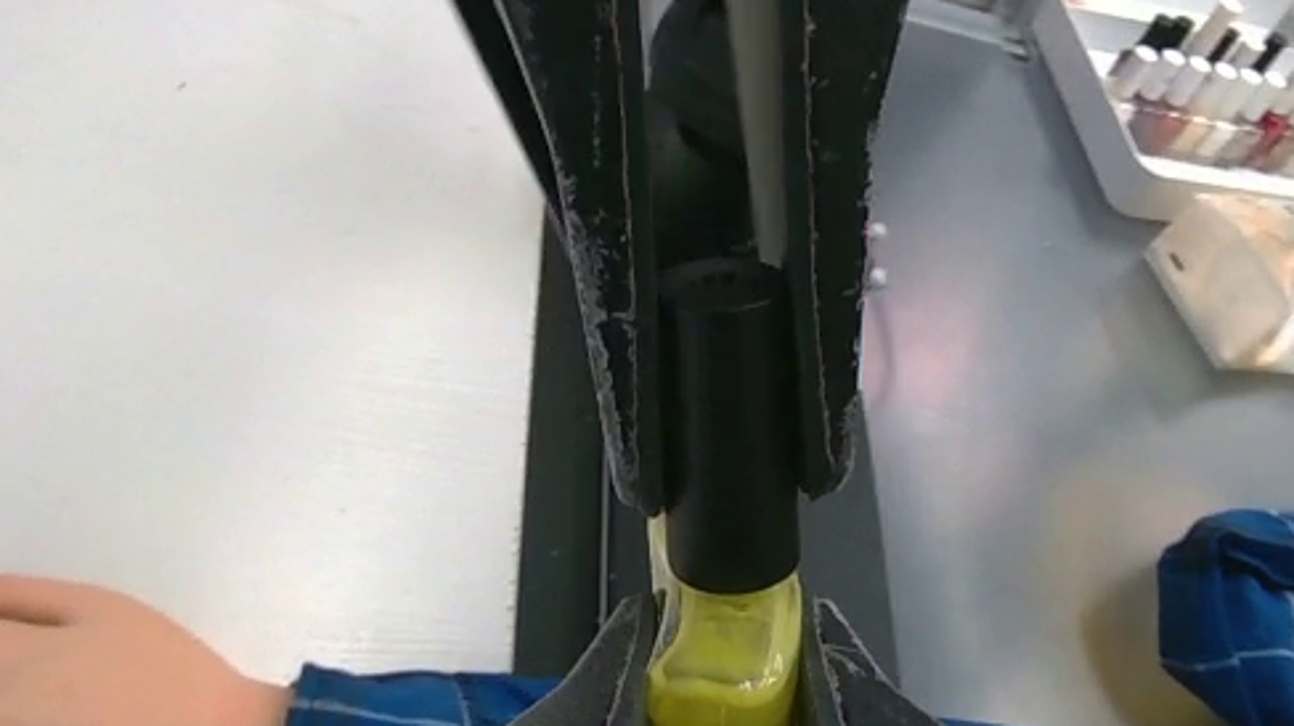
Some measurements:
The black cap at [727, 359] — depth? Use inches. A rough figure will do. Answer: 4 in
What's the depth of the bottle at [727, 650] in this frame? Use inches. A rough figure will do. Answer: 5 in
